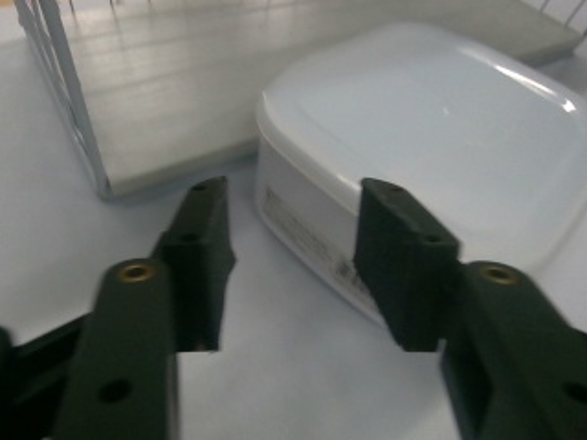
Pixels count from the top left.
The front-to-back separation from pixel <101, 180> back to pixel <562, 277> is 3 cm.
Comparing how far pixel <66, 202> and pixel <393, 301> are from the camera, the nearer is pixel <393, 301>.
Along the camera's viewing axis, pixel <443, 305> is 8 cm out.
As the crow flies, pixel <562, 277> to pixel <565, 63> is 24 cm.
